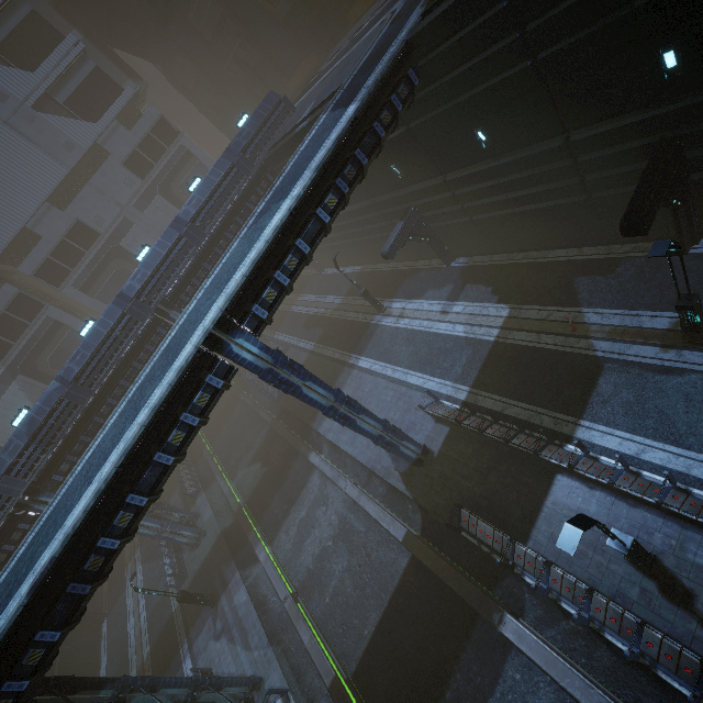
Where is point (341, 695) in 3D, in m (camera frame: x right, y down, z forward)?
(-0.43, 14.29, 14.59)

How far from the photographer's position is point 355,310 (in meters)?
29.3

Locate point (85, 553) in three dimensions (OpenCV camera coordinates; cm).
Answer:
(-787, 596, 1039)

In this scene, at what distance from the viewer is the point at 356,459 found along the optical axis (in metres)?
20.7

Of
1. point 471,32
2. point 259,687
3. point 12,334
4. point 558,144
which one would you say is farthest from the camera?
point 12,334

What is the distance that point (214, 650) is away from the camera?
2030 centimetres

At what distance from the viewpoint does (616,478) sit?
11.2 metres

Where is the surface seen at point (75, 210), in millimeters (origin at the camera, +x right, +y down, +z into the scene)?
(-30799, -15736, 39188)

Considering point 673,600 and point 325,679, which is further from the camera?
point 325,679

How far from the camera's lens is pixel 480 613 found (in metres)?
12.8

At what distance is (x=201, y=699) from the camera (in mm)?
15438

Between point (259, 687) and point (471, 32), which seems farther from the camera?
point (259, 687)

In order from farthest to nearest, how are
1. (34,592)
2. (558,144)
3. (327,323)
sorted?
(327,323)
(558,144)
(34,592)

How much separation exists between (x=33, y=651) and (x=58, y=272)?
42.0 metres

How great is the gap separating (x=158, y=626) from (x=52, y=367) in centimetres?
3091

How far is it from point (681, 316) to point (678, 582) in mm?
7924

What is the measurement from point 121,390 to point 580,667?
25835mm

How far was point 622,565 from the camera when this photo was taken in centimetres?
1062

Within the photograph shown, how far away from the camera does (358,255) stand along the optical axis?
104 feet

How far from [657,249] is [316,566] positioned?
20.7m

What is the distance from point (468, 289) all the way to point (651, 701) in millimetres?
17781

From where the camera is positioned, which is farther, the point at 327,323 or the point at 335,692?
the point at 327,323

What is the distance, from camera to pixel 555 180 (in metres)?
14.8
